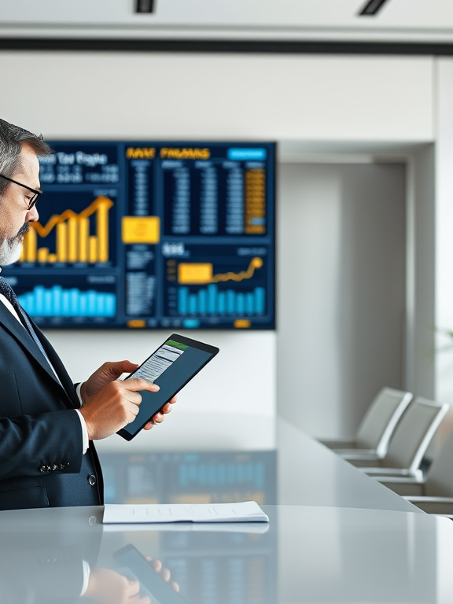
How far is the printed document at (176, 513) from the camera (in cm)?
155.9
